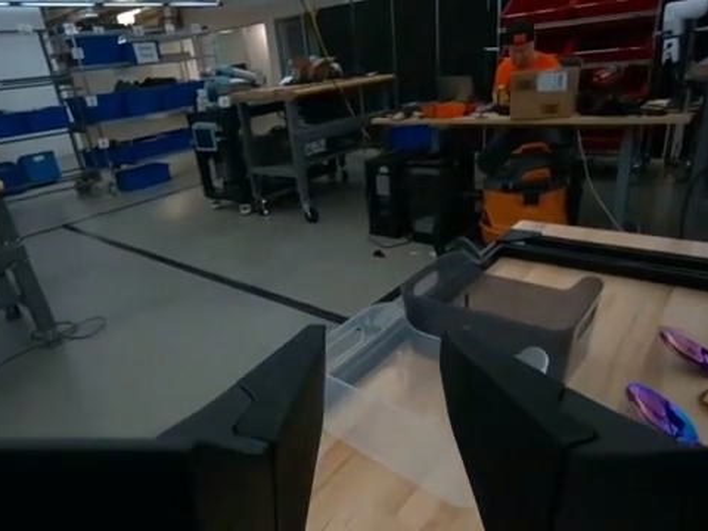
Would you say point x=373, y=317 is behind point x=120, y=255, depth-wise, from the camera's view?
Nope
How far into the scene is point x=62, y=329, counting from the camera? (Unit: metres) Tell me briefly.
Close to 2.52 metres.
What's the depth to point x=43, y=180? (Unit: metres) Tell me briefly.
Depth: 5.37 metres.
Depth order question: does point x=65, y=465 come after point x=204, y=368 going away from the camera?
Nope
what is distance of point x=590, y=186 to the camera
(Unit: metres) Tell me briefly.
Close to 2.98 metres.
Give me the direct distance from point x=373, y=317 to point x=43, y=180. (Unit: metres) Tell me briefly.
Around 6.10 metres.
